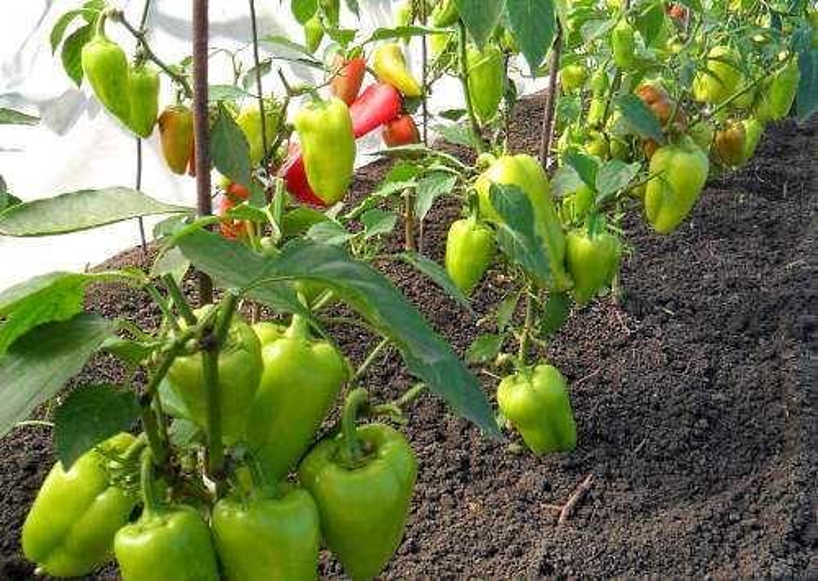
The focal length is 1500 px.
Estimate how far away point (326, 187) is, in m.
1.303
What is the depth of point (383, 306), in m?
0.747
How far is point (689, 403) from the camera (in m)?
1.412
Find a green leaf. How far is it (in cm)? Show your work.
Position in the image: (357, 297)
Opposite edges: (197, 231), (498, 434)
Span in pixels = sqrt((498 - 197)^2 + (434 - 231)^2) = 363 px
Real span ≈ 18.7 cm
Depth = focal length * real span / span in pixels = 1500 * 18.7 / 363 = 77.3 cm
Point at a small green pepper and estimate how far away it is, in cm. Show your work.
Position in the image: (539, 408)
Opposite edges: (519, 372), (563, 450)
Span in pixels = sqrt((563 - 519)^2 + (450 - 372)^2) = 90 px
Real span ≈ 7.6 cm
Depth = focal length * real span / span in pixels = 1500 * 7.6 / 90 = 126.7 cm
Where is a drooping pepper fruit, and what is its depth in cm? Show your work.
Position in the image: (293, 396)
Opposite edges: (269, 478), (305, 321)
Span in pixels = sqrt((305 - 269)^2 + (478 - 321)^2) = 161 px
Real span ≈ 9.6 cm
Depth = focal length * real span / span in pixels = 1500 * 9.6 / 161 = 89.4 cm
